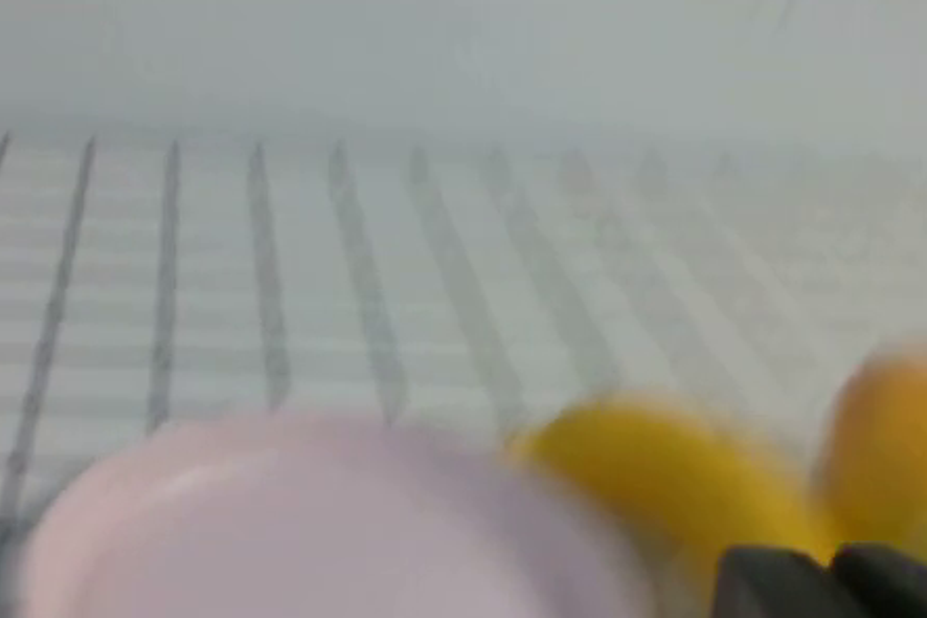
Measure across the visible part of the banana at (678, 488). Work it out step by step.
Actual span ≈ 5.1 cm
Opposite edges: (637, 542), (725, 428)
Span in the image = √((725 − 637)² + (542 − 428)²) = 144 px
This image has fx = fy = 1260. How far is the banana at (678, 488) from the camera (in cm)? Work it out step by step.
Distance from the camera = focal length × actual span ÷ span in the image = 1260 × 5.1 ÷ 144 = 44.6 cm
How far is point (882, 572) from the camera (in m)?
0.10
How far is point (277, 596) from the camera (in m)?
0.40
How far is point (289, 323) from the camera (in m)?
0.57
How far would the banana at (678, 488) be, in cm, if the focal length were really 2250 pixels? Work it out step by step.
Distance from the camera = focal length × actual span ÷ span in the image = 2250 × 5.1 ÷ 144 = 79.7 cm
